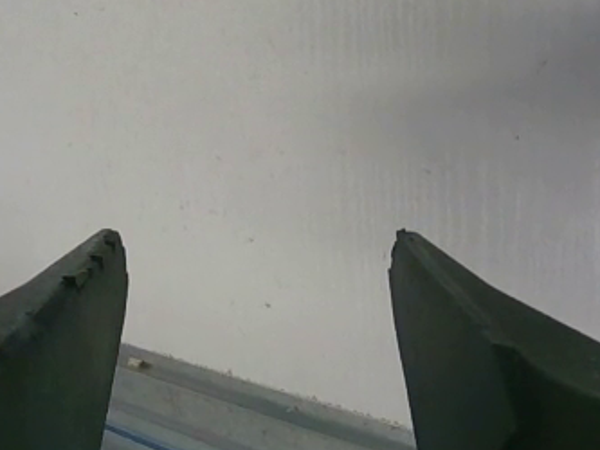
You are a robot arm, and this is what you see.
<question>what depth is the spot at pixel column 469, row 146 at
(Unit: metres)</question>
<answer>0.225 metres</answer>
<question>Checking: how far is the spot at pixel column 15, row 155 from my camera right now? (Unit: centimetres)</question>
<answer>36.4 centimetres</answer>
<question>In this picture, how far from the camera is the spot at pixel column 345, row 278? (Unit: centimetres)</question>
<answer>27.1 centimetres</answer>
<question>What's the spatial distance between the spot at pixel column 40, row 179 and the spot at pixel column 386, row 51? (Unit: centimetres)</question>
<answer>21.0 centimetres</answer>
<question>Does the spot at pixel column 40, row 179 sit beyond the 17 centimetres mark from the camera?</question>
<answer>yes</answer>
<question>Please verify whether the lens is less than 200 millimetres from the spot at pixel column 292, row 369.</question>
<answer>no</answer>
